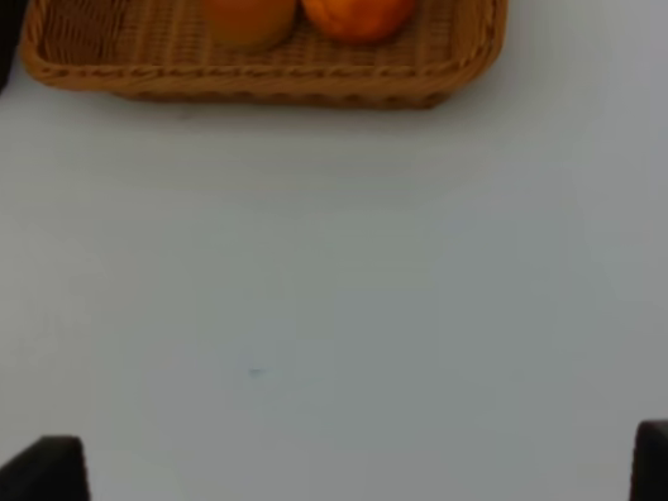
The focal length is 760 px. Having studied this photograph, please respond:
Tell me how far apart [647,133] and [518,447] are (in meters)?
0.213

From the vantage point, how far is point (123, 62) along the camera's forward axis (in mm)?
535

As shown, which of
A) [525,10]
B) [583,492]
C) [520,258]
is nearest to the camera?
[583,492]

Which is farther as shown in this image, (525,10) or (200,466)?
(525,10)

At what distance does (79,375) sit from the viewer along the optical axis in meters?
0.452

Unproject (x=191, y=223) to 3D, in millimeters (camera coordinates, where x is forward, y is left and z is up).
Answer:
(488, 91, 17)

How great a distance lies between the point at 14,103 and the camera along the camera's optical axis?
54.3 cm

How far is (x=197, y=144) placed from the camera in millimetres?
512

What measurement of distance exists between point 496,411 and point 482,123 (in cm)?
18.7

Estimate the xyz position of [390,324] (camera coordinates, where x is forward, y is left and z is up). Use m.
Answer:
(0.444, -0.033, -0.043)

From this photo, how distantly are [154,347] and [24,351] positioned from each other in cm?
8.1

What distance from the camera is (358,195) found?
48.3cm

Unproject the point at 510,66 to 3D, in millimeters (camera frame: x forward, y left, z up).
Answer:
(509, -116, 121)

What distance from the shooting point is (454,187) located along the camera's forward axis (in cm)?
47.7

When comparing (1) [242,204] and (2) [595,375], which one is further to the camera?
(1) [242,204]

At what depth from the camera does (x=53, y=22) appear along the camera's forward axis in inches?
19.56

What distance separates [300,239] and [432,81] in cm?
12.3

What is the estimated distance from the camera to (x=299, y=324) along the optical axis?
0.451 meters

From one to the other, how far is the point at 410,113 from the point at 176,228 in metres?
0.170

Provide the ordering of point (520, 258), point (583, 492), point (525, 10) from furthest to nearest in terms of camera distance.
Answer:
point (525, 10), point (520, 258), point (583, 492)

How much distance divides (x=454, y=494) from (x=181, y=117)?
0.302m

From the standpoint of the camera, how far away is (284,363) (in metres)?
0.442

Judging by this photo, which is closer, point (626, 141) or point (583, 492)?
point (583, 492)
